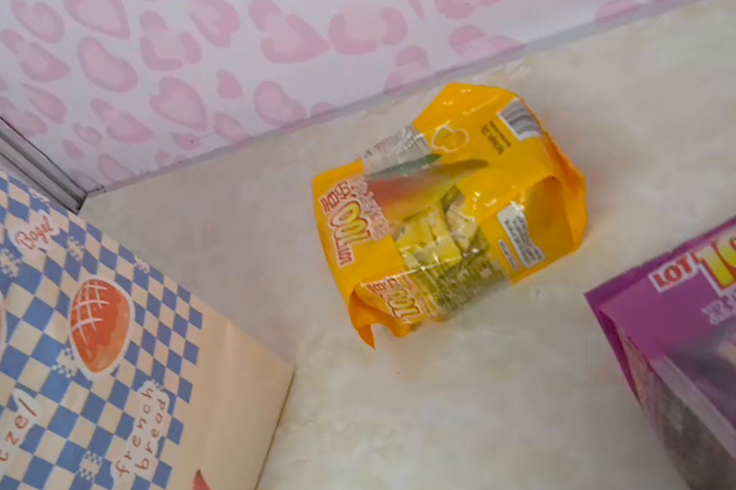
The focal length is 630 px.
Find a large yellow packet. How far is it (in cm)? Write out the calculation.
Position in the image: (449, 215)
Edge pixels: (332, 274), (554, 142)
Apparent size = √((554 − 332)² + (274 − 142)²) = 258 px
True size ≈ 15.1 cm
Depth = focal length × true size ÷ apparent size = 630 × 15.1 ÷ 258 = 36.9 cm
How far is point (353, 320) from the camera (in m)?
0.403
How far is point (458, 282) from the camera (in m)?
0.389
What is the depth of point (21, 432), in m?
0.285
